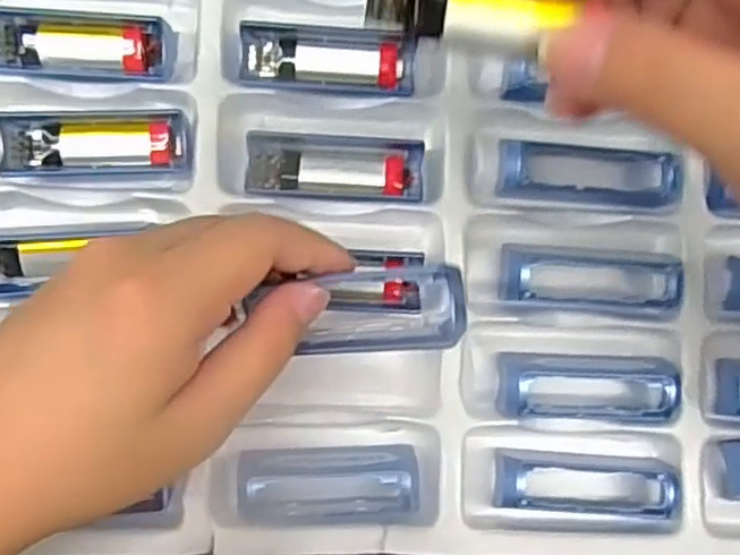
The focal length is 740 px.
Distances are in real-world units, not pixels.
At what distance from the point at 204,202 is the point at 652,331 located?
213mm

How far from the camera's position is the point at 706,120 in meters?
0.186

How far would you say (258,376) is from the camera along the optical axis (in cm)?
24.1

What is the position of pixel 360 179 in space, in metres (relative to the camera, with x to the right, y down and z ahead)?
(-0.004, -0.044, 0.333)

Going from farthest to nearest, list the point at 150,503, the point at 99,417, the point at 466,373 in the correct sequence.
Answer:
the point at 466,373, the point at 150,503, the point at 99,417

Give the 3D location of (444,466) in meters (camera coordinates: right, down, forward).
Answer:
(0.033, 0.084, 0.326)

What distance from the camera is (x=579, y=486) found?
356mm

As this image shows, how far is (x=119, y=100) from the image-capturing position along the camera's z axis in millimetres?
330

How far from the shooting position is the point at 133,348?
0.213 metres

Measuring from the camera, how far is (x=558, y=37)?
7.54 inches

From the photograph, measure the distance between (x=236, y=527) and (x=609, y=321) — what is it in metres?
0.191

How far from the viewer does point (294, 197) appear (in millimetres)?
330

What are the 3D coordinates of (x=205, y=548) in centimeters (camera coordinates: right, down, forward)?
(-7.0, 11.6, 31.5)

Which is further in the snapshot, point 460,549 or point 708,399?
point 708,399

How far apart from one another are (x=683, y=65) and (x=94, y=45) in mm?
254

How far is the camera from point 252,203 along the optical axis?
32.9 centimetres

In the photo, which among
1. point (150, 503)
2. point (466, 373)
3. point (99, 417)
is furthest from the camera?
point (466, 373)

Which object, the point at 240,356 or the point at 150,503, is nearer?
the point at 240,356

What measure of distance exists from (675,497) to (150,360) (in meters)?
0.239

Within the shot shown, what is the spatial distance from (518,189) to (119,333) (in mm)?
195

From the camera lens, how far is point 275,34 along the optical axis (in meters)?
0.332

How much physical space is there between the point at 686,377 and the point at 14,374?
0.277 m

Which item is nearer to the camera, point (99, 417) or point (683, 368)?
point (99, 417)
